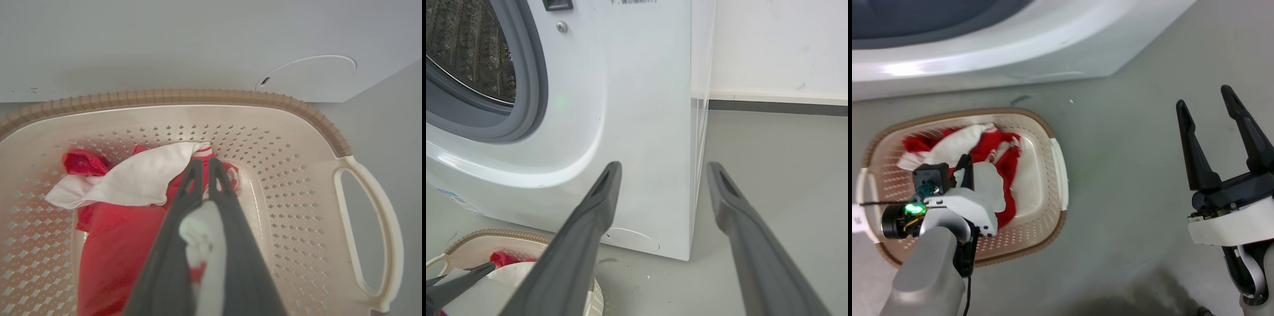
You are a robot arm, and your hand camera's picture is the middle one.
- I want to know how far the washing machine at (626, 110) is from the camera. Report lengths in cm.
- Roughly 19.2 cm.
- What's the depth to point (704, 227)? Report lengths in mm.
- It's 511 mm away.
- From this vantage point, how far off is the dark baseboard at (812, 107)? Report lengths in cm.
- About 68.7 cm.
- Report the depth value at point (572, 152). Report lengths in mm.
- About 297 mm from the camera.
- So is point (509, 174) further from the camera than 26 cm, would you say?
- yes
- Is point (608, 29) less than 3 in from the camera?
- no
